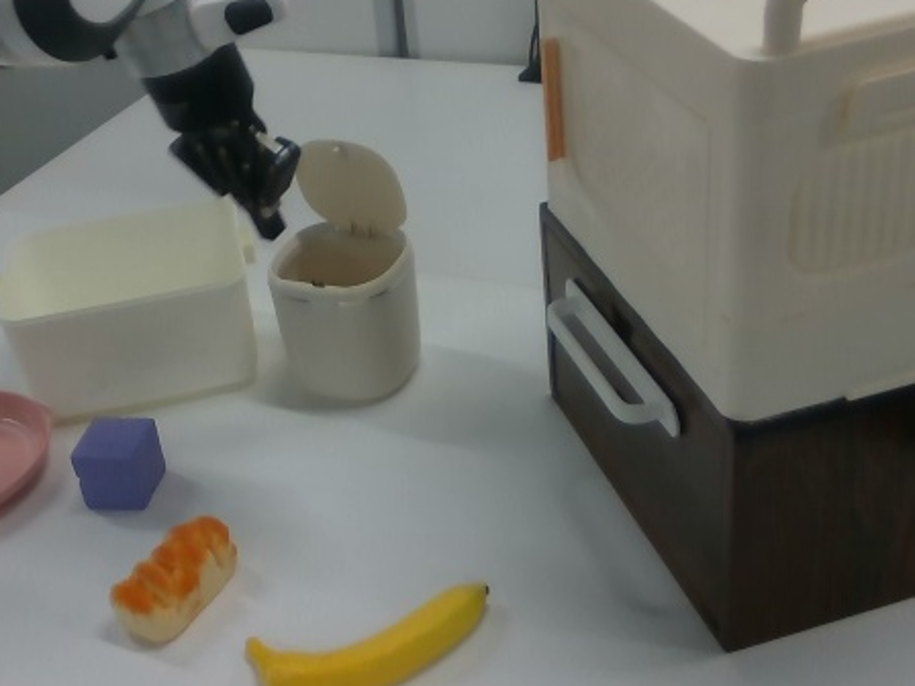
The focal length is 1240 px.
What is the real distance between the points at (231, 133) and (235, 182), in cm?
4.8
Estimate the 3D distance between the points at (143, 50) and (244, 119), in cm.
9.3
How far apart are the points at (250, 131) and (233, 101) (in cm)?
2.7
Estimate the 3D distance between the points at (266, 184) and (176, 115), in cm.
8.8
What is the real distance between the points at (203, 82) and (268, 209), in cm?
13.6
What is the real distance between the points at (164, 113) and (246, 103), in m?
0.061
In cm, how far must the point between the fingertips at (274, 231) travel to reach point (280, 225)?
1.7
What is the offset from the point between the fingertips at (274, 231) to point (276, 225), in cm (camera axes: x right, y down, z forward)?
0.3, -0.3, -1.9
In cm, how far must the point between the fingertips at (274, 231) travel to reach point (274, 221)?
2.3
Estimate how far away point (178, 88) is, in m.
0.886
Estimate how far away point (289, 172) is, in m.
0.948
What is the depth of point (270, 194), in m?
0.955
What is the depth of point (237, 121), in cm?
91.4
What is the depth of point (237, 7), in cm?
85.7
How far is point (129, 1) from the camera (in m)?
0.782
